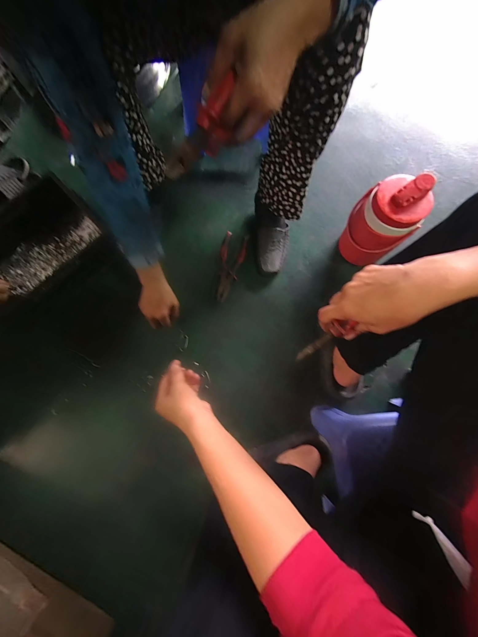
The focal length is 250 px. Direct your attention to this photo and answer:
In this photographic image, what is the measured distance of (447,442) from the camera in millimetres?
516

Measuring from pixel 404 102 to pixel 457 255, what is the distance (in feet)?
3.543

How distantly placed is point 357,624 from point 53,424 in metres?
0.720

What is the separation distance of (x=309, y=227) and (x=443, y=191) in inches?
15.97

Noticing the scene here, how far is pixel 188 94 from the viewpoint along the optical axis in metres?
0.575

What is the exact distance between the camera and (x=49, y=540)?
1.865ft

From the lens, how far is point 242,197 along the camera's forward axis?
728 mm

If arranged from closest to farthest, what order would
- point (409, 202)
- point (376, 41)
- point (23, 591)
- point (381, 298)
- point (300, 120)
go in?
point (381, 298) < point (300, 120) < point (409, 202) < point (23, 591) < point (376, 41)

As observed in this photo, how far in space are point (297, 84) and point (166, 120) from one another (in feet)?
1.968

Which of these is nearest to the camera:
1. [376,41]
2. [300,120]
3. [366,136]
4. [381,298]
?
[381,298]

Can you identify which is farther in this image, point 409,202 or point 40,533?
point 40,533

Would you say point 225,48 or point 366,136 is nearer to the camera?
point 225,48

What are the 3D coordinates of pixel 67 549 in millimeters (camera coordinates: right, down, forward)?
(-397, 533, 569)

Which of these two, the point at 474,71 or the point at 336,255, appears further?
the point at 474,71

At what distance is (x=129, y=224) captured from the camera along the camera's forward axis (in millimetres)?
431

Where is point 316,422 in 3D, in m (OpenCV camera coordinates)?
(0.177, 0.238, 0.562)

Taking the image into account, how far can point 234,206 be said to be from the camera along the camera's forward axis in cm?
72.6

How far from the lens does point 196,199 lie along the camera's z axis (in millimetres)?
701

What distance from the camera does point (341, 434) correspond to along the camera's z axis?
0.475m

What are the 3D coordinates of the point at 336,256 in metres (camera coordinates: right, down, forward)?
(0.269, -0.171, 0.681)

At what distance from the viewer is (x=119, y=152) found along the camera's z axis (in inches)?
14.30

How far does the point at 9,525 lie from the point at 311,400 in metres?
0.769

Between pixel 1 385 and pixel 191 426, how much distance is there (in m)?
0.638
